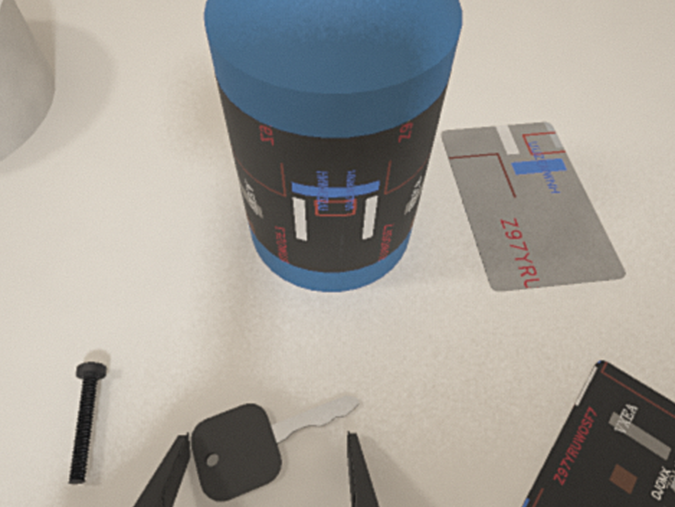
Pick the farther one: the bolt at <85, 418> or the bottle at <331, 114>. bolt
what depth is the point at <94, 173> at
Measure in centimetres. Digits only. 22.2
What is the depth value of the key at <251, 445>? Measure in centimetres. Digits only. 15.9
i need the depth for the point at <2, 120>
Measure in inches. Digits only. 8.5
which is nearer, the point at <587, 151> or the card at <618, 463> card at <618, 463>
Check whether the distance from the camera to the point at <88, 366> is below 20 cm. Yes
